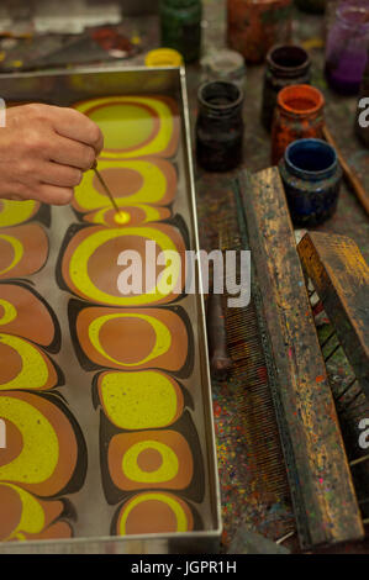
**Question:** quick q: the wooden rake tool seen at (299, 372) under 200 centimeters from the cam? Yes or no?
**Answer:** Yes

